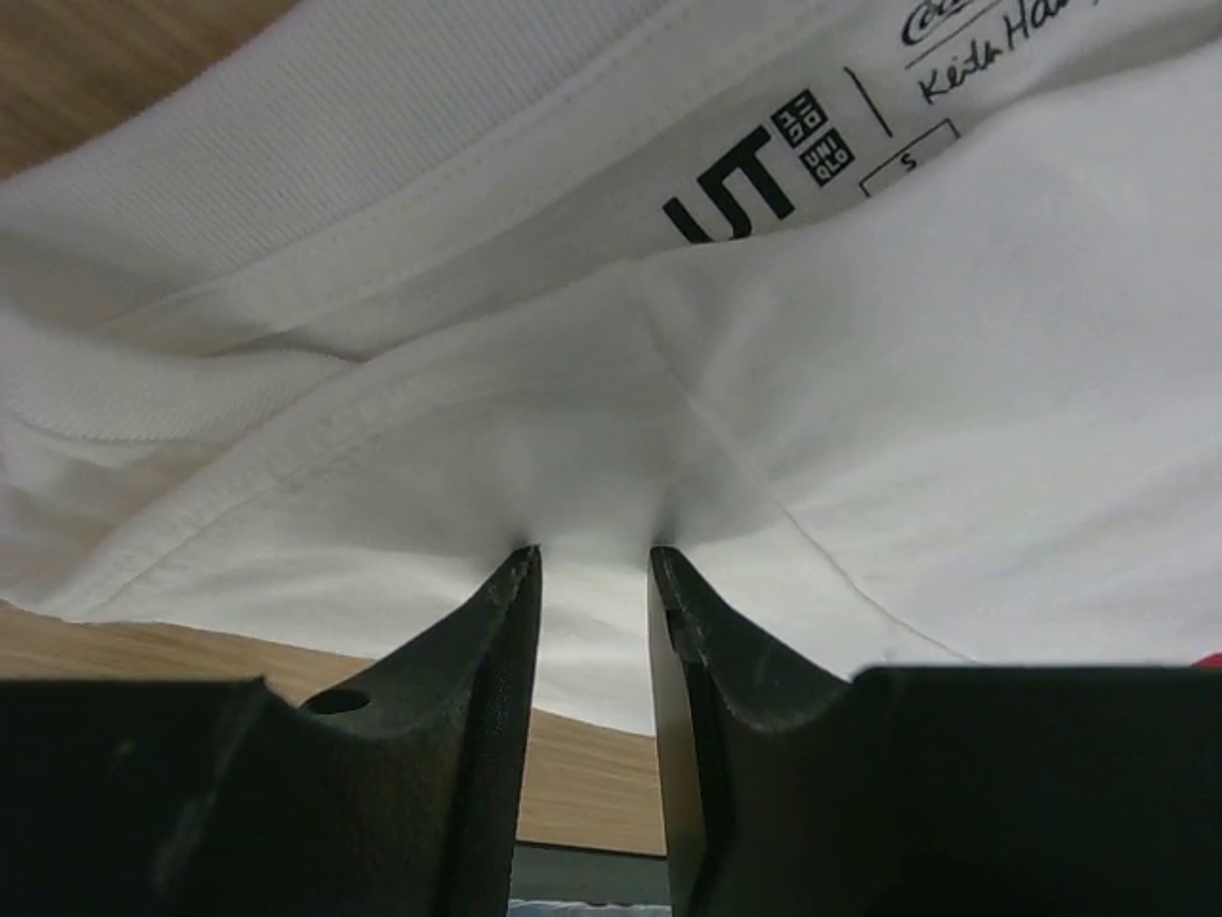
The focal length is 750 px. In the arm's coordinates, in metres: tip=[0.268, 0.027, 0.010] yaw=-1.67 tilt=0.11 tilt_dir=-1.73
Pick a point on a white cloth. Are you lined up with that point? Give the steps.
White cloth: at (917, 402)
Where the gripper would land: (595, 554)
Error right in the image ≈ 0.048 m
Error up in the image ≈ 0.046 m
Image right, in the arm's axes = (cos(yaw), sin(yaw)) = (cos(-1.67), sin(-1.67)) = (-0.099, -0.995)
Image up, in the arm's axes = (-sin(yaw), cos(yaw)) = (0.995, -0.099)
Move = error right * image right + error up * image up = 0.048 * (-0.099, -0.995) + 0.046 * (0.995, -0.099) = (0.041, -0.052) m
Goal = tip + move = (0.268, 0.027) + (0.041, -0.052) = (0.309, -0.025) m
Length of the move = sqrt(0.041^2 + (-0.052)^2) = 0.066 m
Lined up (within 0.02 m)? 0.066 >= 0.02, so no
